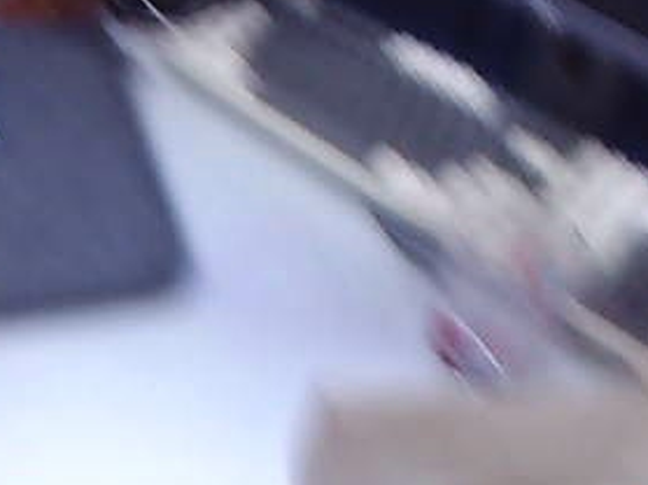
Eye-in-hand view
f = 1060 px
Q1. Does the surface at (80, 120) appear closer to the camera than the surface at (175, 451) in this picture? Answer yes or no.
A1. no

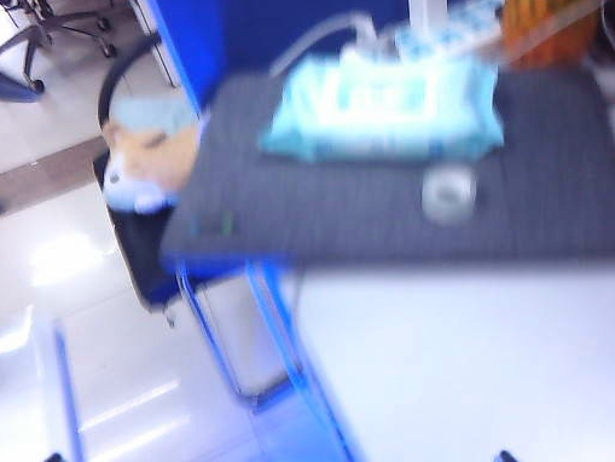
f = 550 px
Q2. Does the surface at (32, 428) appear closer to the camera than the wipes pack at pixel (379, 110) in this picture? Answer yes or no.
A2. yes

